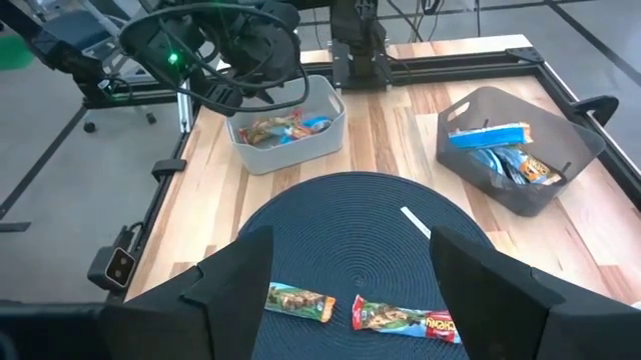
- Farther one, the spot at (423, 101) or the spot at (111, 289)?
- It's the spot at (423, 101).
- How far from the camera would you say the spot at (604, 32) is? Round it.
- About 239 cm from the camera.
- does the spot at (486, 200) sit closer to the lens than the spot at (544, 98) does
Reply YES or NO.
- YES
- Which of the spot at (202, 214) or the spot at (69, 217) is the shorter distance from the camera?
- Pretty sure it's the spot at (202, 214).
